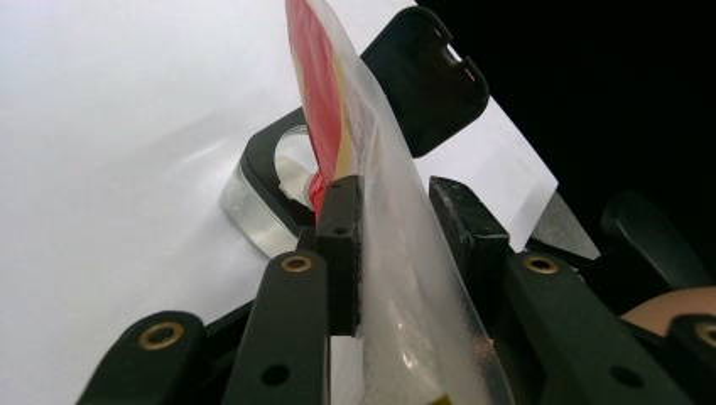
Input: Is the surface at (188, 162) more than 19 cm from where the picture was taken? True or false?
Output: True.
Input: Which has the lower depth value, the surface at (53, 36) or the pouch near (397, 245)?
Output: The pouch near (397, 245).
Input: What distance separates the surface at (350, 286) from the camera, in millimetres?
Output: Approximately 81 mm.
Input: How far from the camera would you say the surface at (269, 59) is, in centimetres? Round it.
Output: Approximately 32 cm.
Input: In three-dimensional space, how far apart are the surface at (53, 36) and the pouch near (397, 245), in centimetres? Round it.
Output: Approximately 29 cm.
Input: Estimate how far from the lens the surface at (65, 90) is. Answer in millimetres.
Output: Approximately 238 mm.
